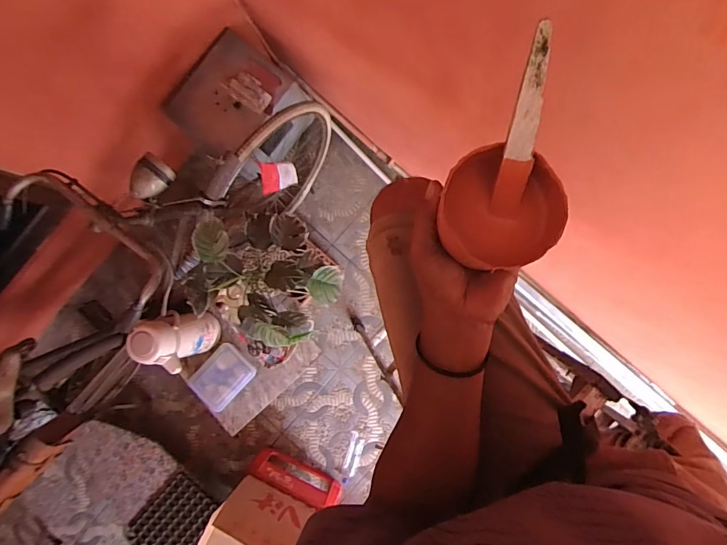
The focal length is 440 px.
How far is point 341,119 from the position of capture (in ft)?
6.422

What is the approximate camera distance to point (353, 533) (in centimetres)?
40.8

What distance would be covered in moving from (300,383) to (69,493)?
3.952 feet

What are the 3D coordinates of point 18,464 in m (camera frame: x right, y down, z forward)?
(-1.013, 0.564, 1.311)

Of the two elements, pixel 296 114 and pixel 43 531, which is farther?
pixel 43 531

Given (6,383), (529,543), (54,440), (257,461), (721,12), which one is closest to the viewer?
(529,543)

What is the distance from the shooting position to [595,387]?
59.5 centimetres

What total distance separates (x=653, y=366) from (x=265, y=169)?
157.9 centimetres

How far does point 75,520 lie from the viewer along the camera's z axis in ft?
6.767

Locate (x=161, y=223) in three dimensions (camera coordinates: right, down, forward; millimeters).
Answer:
(-565, -137, 1244)

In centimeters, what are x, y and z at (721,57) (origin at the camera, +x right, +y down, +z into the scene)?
(36.4, -21.9, 44.2)

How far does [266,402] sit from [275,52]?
1457 mm

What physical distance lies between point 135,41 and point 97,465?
1.682 meters

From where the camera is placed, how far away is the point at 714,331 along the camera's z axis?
1173mm

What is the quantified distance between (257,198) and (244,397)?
2.598 feet

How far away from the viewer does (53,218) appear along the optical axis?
71.53 inches

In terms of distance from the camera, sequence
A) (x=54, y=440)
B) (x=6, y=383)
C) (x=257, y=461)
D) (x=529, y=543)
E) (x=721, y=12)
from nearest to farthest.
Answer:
1. (x=529, y=543)
2. (x=721, y=12)
3. (x=6, y=383)
4. (x=54, y=440)
5. (x=257, y=461)

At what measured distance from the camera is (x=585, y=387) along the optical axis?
601mm

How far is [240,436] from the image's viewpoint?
2008mm

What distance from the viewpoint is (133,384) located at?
1.938m

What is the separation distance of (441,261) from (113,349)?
5.355 ft

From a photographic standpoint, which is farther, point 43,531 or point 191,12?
point 43,531

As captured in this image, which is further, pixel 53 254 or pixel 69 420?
pixel 53 254
